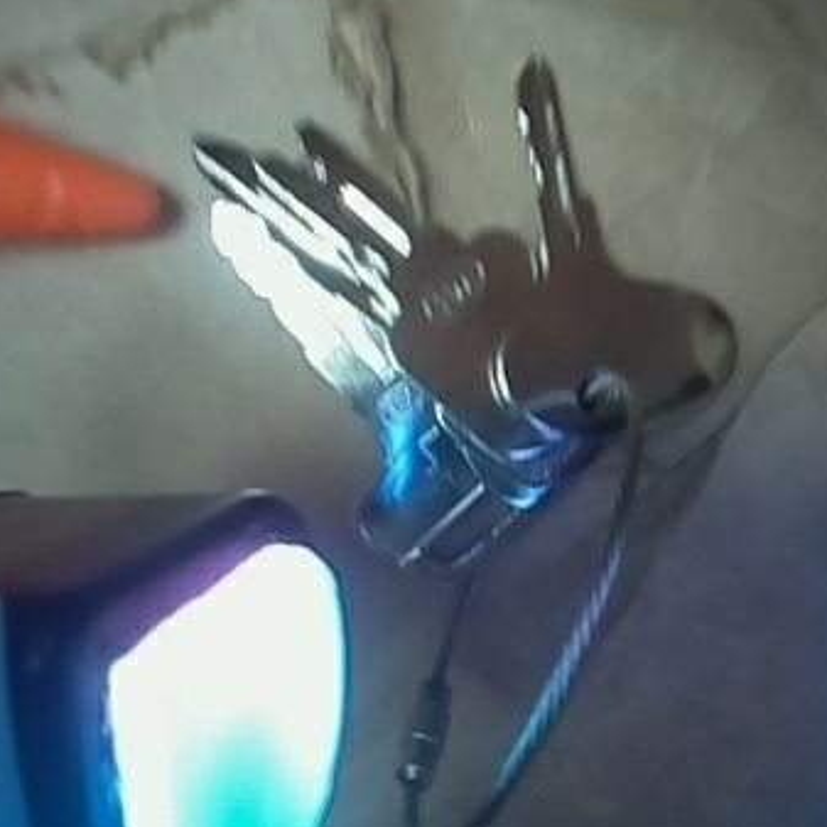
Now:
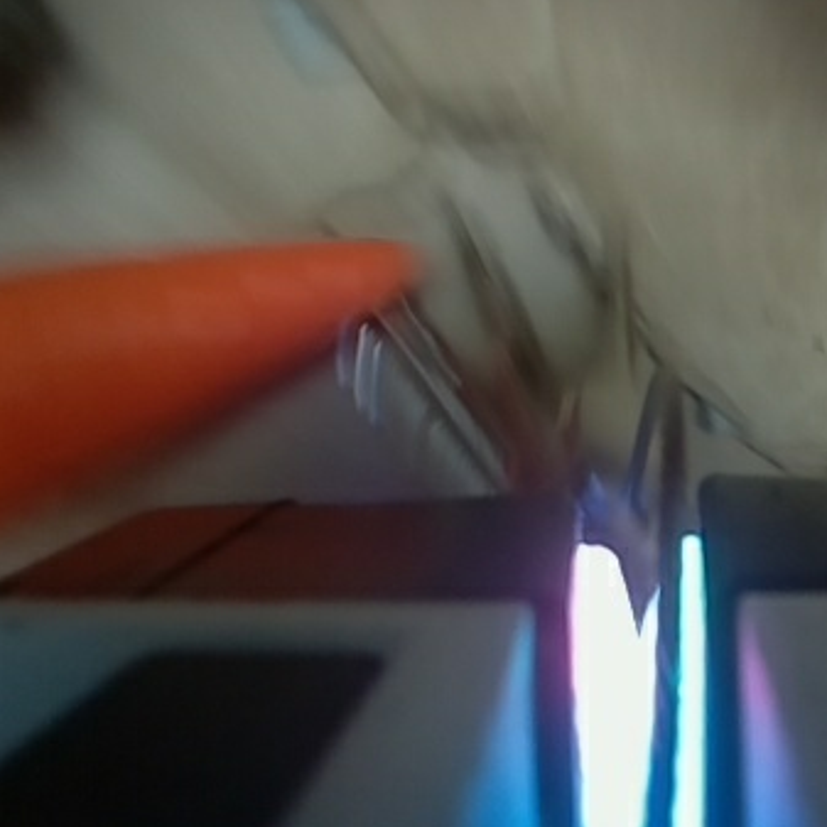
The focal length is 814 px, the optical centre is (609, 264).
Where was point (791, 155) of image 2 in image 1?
[682, 81]
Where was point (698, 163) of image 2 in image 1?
[561, 59]
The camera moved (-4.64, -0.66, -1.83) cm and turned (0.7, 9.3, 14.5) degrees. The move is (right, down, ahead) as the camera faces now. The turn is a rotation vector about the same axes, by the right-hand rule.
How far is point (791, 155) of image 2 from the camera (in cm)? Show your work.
Same point in image 1: (682, 81)
Lens distortion: small
Without the rotation = (682, 81) rotated by (-0.7, -9.3, -14.5) degrees = (504, 95)
Disparity in x = 504 - 791 = -287 px
Pixels from centre = 504 - 609 = -105 px
Depth = (focal length × move right - pixels from centre × move ahead) / disparity = (814 × (-4.64) - (-105) × (-1.83)) / (-287) = (-3776.96 - 192.15) / (-287) = -3969.11 / (-287) = 13.8 cm
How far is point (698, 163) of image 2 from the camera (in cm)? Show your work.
Same point in image 1: (561, 59)
Lens distortion: small
Without the rotation = (561, 59) rotated by (-0.7, -9.3, -14.5) degrees = (377, 100)
Disparity in x = 377 - 698 = -321 px
Pixels from centre = 377 - 609 = -232 px
Depth = (focal length × move right - pixels from centre × move ahead) / disparity = (814 × (-4.64) - (-232) × (-1.83)) / (-321) = (-3776.96 - 424.56) / (-321) = -4201.52 / (-321) = 13.1 cm
